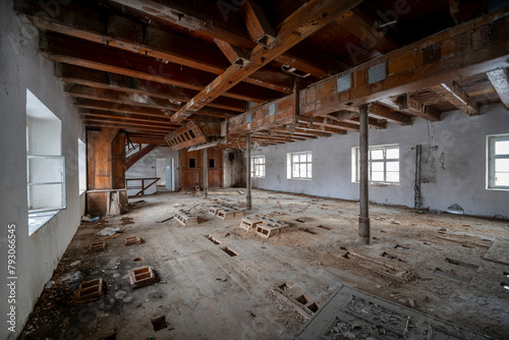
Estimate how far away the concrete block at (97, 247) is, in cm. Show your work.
Edges: (89, 247), (106, 245)
Physical size: about 32.3 cm
Apparent size = sqrt((106 - 89)^2 + (247 - 245)^2) = 17 px
Focal length: about 210 px
Depth = focal length * physical size / apparent size = 210 * 32.3 / 17 = 399.0 cm
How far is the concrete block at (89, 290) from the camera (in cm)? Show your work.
Edges: (75, 294), (104, 286)
Physical size: about 35.1 cm
Apparent size = sqrt((104 - 75)^2 + (294 - 286)^2) = 30 px
Depth = focal length * physical size / apparent size = 210 * 35.1 / 30 = 245.7 cm
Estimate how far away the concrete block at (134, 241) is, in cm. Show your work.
Edges: (124, 242), (142, 239)
Physical size: about 34.3 cm
Apparent size = sqrt((142 - 124)^2 + (242 - 239)^2) = 18 px
Depth = focal length * physical size / apparent size = 210 * 34.3 / 18 = 400.2 cm
